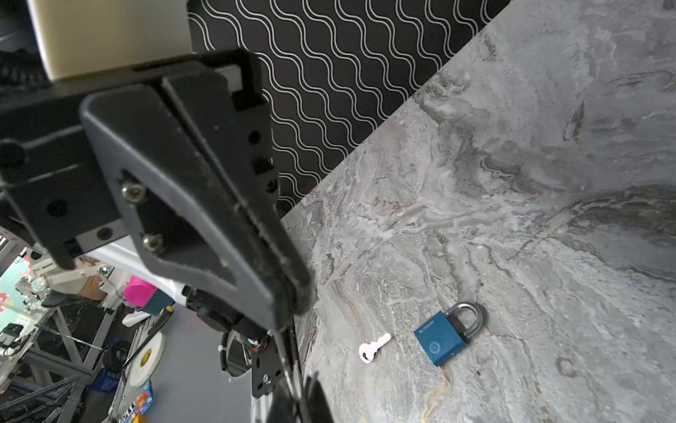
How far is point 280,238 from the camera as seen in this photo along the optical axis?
0.077m

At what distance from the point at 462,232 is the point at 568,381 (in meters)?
0.160

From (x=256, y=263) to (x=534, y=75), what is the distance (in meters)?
0.495

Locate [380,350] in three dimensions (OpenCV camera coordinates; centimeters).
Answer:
(4.5, 14.5, 35.6)

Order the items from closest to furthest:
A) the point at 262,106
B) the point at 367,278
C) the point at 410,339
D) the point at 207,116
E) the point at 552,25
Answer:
the point at 207,116 → the point at 262,106 → the point at 410,339 → the point at 367,278 → the point at 552,25

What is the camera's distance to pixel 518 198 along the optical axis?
0.361 metres

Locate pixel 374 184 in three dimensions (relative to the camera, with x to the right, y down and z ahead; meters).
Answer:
(0.057, -0.041, 0.536)

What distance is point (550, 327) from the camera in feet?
0.909

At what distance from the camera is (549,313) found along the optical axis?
0.283 metres

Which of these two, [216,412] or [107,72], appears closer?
[107,72]

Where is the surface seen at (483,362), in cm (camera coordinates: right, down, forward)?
(12.4, 12.3, 29.0)

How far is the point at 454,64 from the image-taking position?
1.922 feet

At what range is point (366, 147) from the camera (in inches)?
24.40

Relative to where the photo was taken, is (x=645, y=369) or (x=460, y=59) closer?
(x=645, y=369)

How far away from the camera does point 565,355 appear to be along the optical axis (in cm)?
26.1

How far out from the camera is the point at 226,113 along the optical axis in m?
0.095

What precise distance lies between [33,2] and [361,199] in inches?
18.53

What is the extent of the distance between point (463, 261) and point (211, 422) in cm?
41.5

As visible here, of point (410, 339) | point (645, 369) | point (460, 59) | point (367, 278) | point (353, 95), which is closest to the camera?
point (645, 369)

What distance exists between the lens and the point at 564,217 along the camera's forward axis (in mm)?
321

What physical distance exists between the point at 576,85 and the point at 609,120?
2.75 inches

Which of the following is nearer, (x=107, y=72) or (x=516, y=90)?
(x=107, y=72)

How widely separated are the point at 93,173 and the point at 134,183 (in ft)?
0.076
